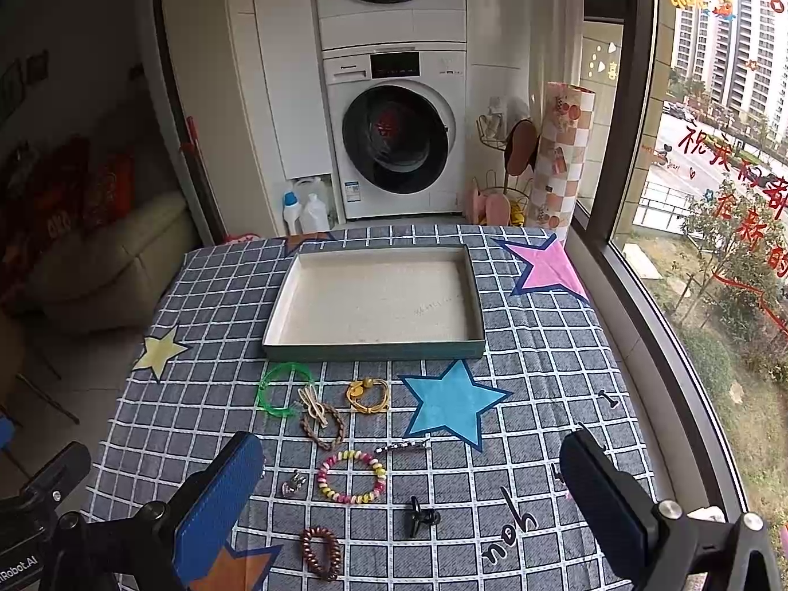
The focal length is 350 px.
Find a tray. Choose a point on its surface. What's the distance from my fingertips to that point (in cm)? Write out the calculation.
Where the fingertips would meet: pixel (412, 431), depth ≈ 12.9 cm
Tray: pixel (373, 349), depth ≈ 43.5 cm
Ahead = object depth - fingertip depth = 43.5 - 12.9 = 30.6 cm
Right of the fingertips ≈ -4.5 cm
Down from the fingertips ≈ -1.8 cm
Total distance = √(ahead² + right² + down²) = √(30.6² + (-4.5)² + (-1.8)²) = 31.0 cm
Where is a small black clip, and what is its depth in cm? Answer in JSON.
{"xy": [422, 520], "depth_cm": 31.5}
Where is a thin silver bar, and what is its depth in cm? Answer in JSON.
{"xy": [402, 445], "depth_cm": 37.4}
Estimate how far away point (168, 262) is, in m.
1.197
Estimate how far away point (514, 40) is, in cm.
108.9
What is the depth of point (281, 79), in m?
1.135
